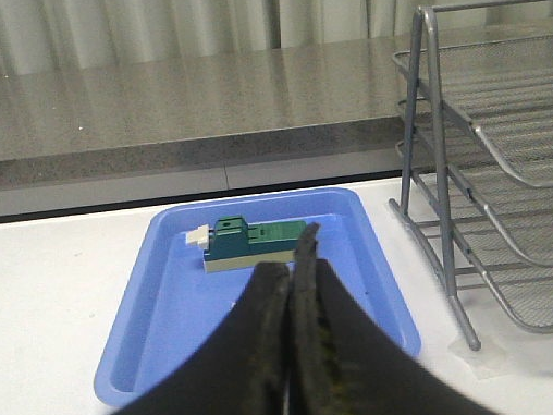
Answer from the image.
<question>Camera-to-rack at [528, 151] range? Use a full sentence.</question>
<answer>The camera sees the rack at [528, 151] at a depth of 43.8cm.</answer>
<question>When you look at this photo, can you tell me which of the two, the surface at [217, 332] or the surface at [376, 290], is positioned farther away from the camera that took it? Use a full sentence.</question>
<answer>Of the surface at [217, 332] and the surface at [376, 290], the more remote from the camera is the surface at [376, 290].</answer>
<question>From the camera's viewpoint, is the surface at [390, 330] closer in than the surface at [182, 21]?</question>
<answer>Yes</answer>
<question>Is distance camera to the surface at [108, 58] smaller than 230cm?</question>
<answer>Yes</answer>
<question>distance the rack at [528, 151] and the surface at [494, 154]
Use a full sentence.</question>
<answer>The vector from the rack at [528, 151] to the surface at [494, 154] has a length of 7.7cm.</answer>
<question>Tell me the distance between the camera and the surface at [494, 154]. Use a full sentence.</question>
<answer>The surface at [494, 154] appears at a camera distance of 38.1cm.</answer>
<question>Range to the surface at [531, 321]? Use a full sentence.</question>
<answer>The range from the camera to the surface at [531, 321] is 41.6cm.</answer>
<question>Between the surface at [531, 321] and the surface at [182, 21], how far is it? Use a full sentence.</question>
<answer>The vector from the surface at [182, 21] to the surface at [531, 321] has a length of 98.5cm.</answer>
